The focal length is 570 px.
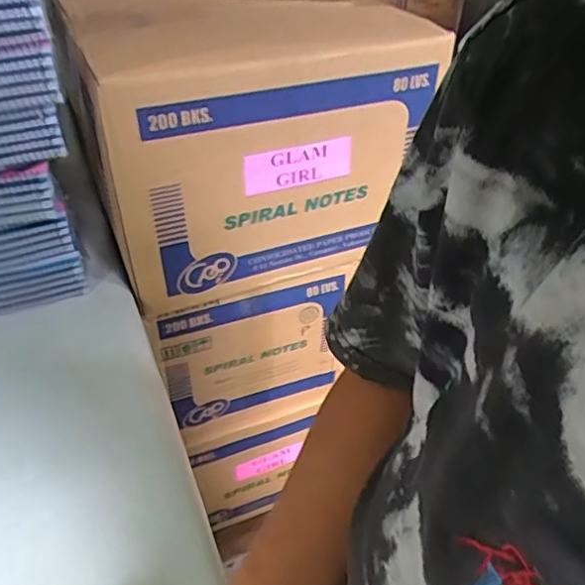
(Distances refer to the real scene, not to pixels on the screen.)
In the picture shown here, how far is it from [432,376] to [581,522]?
0.103 meters

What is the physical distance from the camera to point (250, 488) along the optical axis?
3.573 feet

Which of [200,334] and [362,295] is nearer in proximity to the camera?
[362,295]

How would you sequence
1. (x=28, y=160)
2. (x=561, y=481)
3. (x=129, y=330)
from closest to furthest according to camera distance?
(x=561, y=481)
(x=28, y=160)
(x=129, y=330)

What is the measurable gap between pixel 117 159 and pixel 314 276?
332mm

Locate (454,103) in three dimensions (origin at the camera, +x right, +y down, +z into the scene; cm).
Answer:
(6.0, -6.9, 21.0)

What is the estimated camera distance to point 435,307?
0.234 meters

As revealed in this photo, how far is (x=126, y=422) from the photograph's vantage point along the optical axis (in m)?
0.550

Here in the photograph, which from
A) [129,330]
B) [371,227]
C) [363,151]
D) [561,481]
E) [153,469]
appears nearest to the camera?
[561,481]

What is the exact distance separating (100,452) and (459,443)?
416 millimetres

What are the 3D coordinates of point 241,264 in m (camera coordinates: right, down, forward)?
(-0.064, -0.036, 0.729)

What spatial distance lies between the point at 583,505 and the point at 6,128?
0.576 metres

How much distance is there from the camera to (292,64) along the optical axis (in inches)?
24.09

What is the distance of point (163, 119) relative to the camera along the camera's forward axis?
57.6 cm

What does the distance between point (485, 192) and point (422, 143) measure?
0.055 metres

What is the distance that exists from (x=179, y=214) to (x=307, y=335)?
32.2 cm

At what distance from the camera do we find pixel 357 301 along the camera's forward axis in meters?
0.315

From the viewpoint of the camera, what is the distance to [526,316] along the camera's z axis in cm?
17.9

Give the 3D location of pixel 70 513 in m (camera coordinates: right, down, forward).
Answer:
(-0.185, 0.184, 0.482)

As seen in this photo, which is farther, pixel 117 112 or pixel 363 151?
pixel 363 151

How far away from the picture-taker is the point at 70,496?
19.43 inches

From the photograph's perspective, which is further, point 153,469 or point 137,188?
point 137,188

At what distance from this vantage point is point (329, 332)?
34.8 cm
